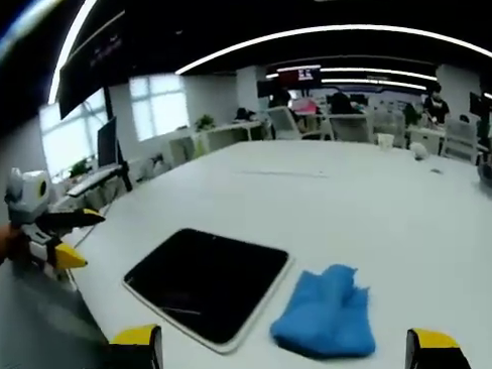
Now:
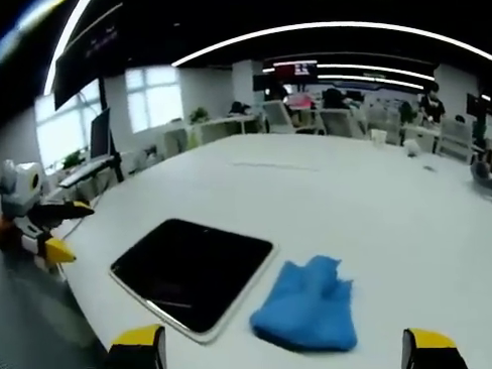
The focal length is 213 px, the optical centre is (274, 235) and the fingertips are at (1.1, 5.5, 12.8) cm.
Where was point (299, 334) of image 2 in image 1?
[320, 342]
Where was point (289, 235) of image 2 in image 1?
[302, 243]
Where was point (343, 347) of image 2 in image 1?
[361, 353]
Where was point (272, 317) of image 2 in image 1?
[292, 326]
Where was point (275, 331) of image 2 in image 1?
[296, 340]
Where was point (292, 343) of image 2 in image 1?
[313, 351]
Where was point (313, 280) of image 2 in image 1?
[330, 289]
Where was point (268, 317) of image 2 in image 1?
[288, 326]
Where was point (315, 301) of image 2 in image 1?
[334, 309]
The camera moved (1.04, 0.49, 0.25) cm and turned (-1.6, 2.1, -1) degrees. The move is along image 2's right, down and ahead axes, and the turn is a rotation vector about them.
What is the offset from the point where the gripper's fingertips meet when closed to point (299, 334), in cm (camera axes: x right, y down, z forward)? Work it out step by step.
In image 1: (320, 342)
Lens distortion: too large to triangulate
Depth ~ 16.5 cm
Right of the camera ~ 2.1 cm
Down from the camera ~ 8.4 cm
Offset = (right, down, depth) - fingertips = (2.1, 8.4, 16.5) - (1.1, 5.5, 12.8) = (1.0, 2.9, 3.7) cm
Would the fingertips close on that exact spot? no
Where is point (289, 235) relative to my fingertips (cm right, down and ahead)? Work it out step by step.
In image 1: (302, 243)
Lens distortion: small
With the camera's turn undone = (302, 243) rotated by (1.6, -2.1, 1) degrees = (294, 237)
Shift in x = 294 - 289 = 5 px, too small to triangulate
Depth ~ 31.2 cm
Right of the camera = (x - centre x) * depth / focal length = (289 - 274) * 31.2 / 213 = 2.2 cm
Down from the camera = (y - centre y) * depth / focal length = (235 - 235) * 31.2 / 213 = 0.0 cm
Offset = (right, down, depth) - fingertips = (2.2, 0.0, 31.2) - (1.1, 5.5, 12.8) = (1.1, -5.5, 18.4) cm
Would the fingertips close on that exact spot? no
